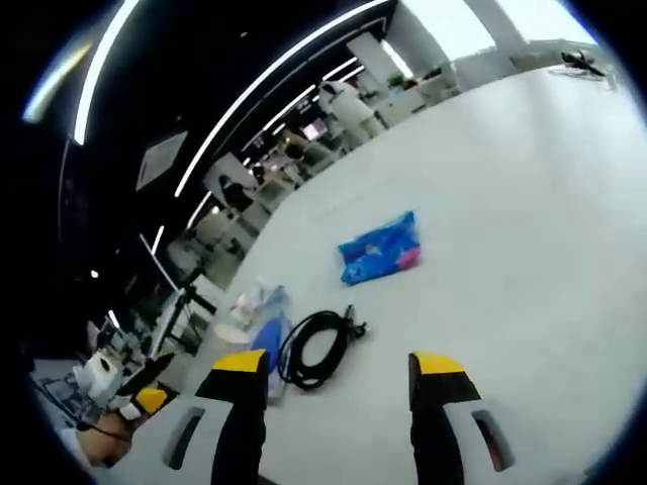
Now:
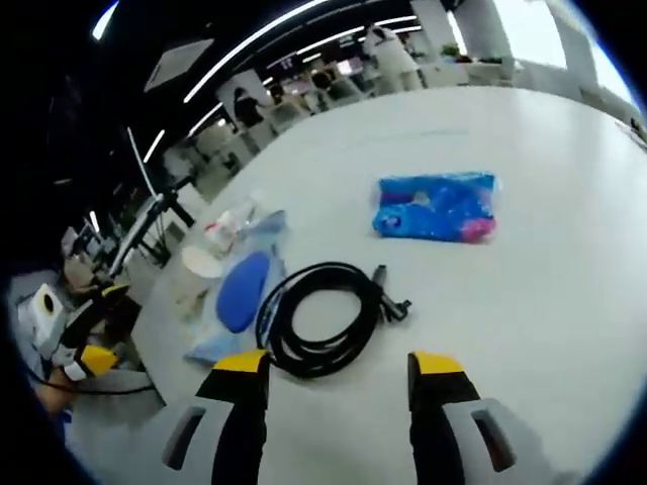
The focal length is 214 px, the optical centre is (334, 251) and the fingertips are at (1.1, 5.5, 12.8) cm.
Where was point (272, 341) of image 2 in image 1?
[290, 373]
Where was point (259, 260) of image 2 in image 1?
[273, 324]
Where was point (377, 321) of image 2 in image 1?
[347, 340]
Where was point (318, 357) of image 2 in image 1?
[316, 371]
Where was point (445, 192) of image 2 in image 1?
[385, 238]
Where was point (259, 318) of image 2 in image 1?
[279, 361]
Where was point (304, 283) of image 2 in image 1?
[305, 330]
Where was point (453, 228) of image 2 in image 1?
[392, 263]
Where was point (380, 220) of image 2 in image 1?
[347, 274]
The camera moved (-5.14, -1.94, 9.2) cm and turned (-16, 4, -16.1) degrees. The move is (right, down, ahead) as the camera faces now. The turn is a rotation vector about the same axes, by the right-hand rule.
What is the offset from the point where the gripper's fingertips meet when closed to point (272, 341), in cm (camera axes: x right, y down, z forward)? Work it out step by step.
Same point in image 1: (290, 373)
Lens distortion: too large to triangulate
Depth by eye ≈ 17.2 cm
Right of the camera ≈ -5.5 cm
Down from the camera ≈ 7.9 cm
From the fingertips = (right, down, depth) − fingertips = (-5.5, 7.9, 17.2) − (1.1, 5.5, 12.8) = (-6.6, 2.4, 4.4) cm
Is that point where the fingertips would close? no
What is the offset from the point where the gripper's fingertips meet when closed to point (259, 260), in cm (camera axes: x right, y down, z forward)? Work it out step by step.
Same point in image 1: (273, 324)
Lens distortion: too large to triangulate
Depth by eye ≈ 25.9 cm
Right of the camera ≈ -9.5 cm
Down from the camera ≈ 1.1 cm
From the fingertips = (right, down, depth) − fingertips = (-9.5, 1.1, 25.9) − (1.1, 5.5, 12.8) = (-10.6, -4.4, 13.1) cm
Is that point where the fingertips would close? no
